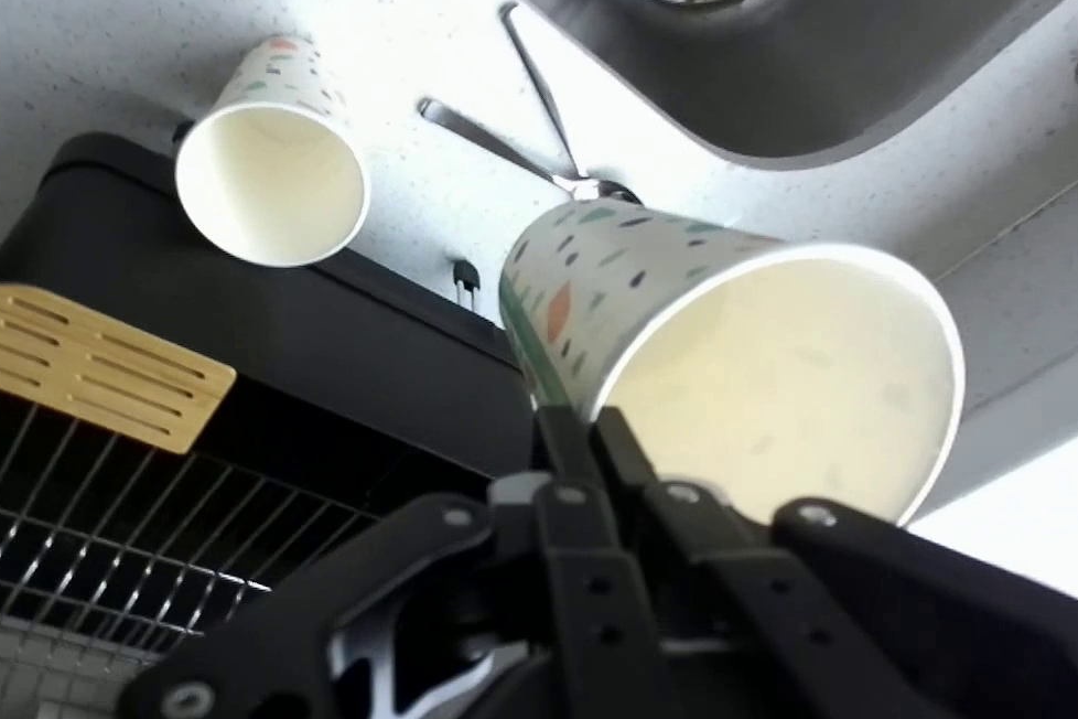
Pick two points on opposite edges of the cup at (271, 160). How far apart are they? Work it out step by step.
Physical size ≈ 8.8 cm
Opposite edges: (182, 205), (346, 123)
Size in the image = √((346 − 182)² + (205 − 123)²) = 183 px
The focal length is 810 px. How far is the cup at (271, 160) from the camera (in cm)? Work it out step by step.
Distance from the camera = focal length × physical size / size in the image = 810 × 8.8 / 183 = 39.0 cm
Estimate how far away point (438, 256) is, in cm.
54.0
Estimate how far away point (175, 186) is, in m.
0.371
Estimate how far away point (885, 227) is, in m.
0.543
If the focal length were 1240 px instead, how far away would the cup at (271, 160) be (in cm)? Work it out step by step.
Distance from the camera = focal length × physical size / size in the image = 1240 × 8.8 / 183 = 59.6 cm
